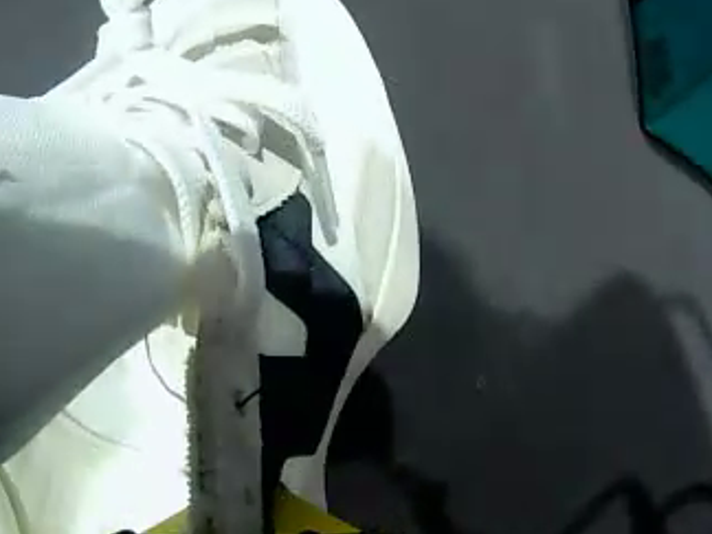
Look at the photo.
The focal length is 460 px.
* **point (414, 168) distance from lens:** 24.5 cm
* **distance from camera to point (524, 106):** 26.1 cm
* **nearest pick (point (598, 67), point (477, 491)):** point (477, 491)
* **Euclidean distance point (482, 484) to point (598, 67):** 27.8 cm
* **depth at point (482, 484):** 21.6 cm
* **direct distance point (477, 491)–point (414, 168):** 17.0 cm
